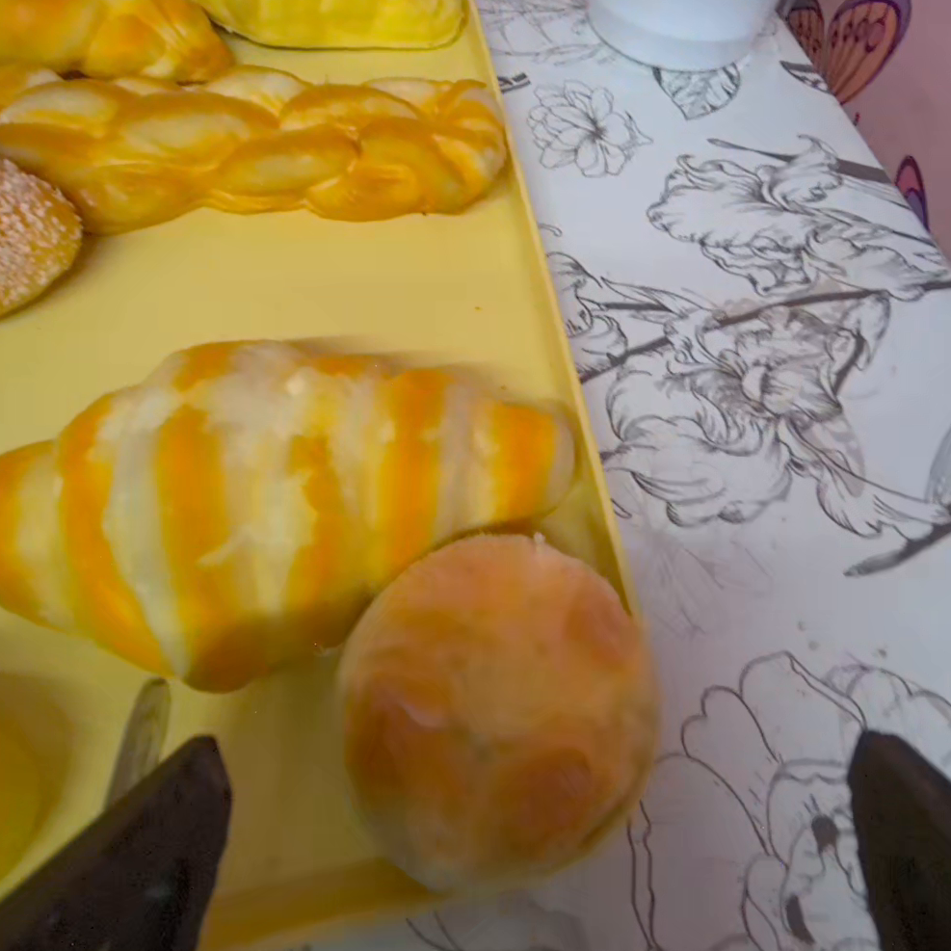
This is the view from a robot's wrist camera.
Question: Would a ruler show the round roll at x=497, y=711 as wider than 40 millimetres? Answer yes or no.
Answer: Yes.

